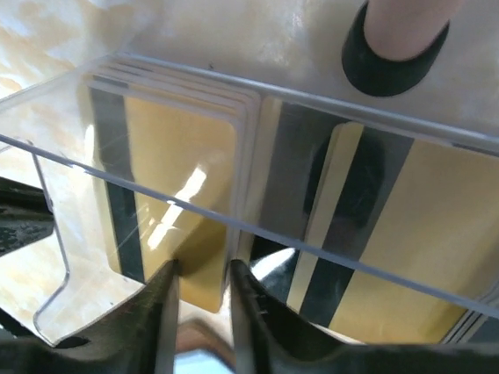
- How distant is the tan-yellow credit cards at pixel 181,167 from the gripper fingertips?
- It's 1.9 in.
